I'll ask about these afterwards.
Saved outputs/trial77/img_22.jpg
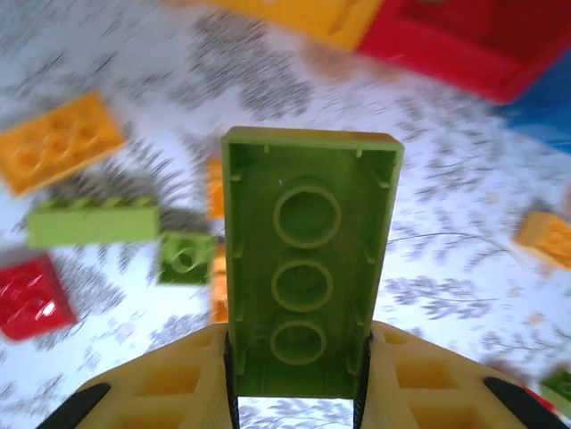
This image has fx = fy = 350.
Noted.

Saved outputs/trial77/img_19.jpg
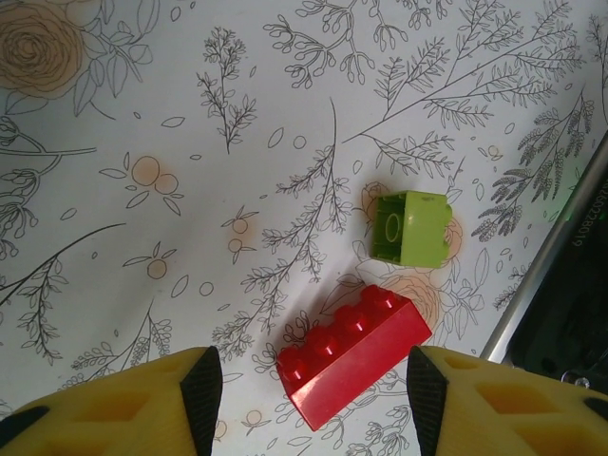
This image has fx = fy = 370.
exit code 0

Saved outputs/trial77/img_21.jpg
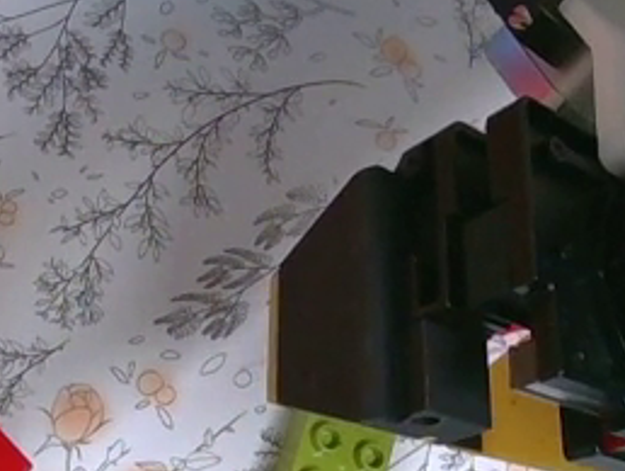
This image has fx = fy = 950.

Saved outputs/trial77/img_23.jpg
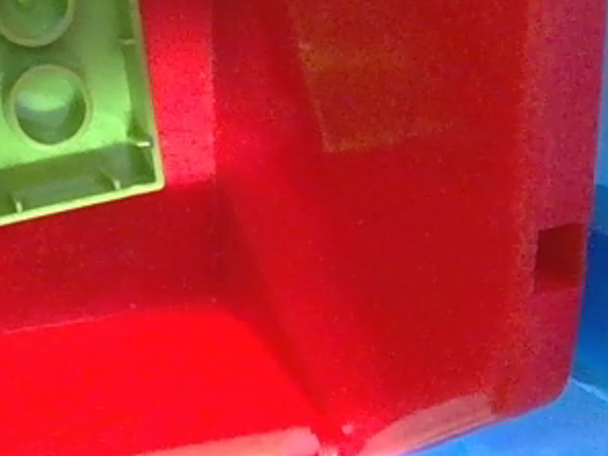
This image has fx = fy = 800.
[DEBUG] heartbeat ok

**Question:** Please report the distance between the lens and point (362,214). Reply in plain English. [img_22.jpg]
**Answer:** Depth: 6.9 centimetres.

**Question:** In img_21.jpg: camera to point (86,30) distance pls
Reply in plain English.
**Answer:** Approximately 34.4 centimetres.

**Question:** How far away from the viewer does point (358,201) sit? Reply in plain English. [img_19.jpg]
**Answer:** Close to 18.1 centimetres.

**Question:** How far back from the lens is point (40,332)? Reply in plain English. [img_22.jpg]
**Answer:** 20.4 centimetres, roughly.

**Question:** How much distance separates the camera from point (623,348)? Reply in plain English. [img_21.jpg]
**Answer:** That's 18.8 centimetres.

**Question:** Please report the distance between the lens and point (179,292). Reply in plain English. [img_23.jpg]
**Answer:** I'd say 14.9 centimetres.

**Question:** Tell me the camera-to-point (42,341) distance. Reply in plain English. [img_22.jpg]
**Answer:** I'd say 21.4 centimetres.

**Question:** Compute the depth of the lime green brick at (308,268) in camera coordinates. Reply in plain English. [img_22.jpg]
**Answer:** Roughly 7.3 centimetres from the viewpoint.

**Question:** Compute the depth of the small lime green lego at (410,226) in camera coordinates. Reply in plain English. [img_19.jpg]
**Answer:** The depth is 15.3 centimetres.

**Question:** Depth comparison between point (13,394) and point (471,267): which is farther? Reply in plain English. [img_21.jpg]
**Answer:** Point (13,394) is deeper.

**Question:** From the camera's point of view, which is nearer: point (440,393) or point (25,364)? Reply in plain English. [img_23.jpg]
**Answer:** The nearer one is point (440,393).

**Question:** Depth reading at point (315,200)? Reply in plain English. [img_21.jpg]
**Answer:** I'd estimate 35.6 centimetres.

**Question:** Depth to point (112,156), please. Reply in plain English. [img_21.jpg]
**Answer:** It's roughly 32.8 centimetres from the lens.

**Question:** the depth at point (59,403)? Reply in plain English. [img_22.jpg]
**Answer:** 22.1 centimetres.

